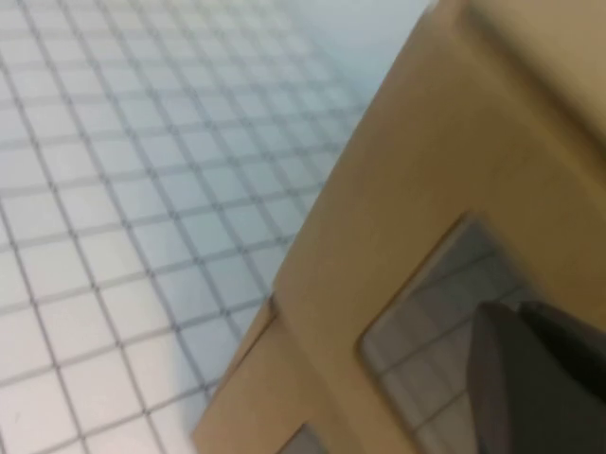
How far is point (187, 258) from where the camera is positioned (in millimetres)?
475

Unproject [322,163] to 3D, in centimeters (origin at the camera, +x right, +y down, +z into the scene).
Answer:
(3.0, -7.7, 62.7)

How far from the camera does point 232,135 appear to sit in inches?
23.75

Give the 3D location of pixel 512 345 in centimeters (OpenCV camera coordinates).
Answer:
(3.5, 1.8, 9.4)

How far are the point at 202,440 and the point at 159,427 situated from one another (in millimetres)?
37

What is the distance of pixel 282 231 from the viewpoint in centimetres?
53.4

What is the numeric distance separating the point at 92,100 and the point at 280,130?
0.198 meters

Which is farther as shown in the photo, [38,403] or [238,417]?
[38,403]

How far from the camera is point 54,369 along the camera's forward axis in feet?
1.235

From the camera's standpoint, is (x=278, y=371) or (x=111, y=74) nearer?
(x=278, y=371)

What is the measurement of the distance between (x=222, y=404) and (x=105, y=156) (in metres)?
0.289

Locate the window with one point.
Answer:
[426, 313]

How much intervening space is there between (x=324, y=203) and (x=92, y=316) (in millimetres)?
259

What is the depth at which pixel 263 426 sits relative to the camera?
288 millimetres

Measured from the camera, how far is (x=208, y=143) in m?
0.582

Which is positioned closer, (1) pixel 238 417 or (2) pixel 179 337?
(1) pixel 238 417

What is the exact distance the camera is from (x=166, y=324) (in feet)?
1.400

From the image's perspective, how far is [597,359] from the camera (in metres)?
0.090
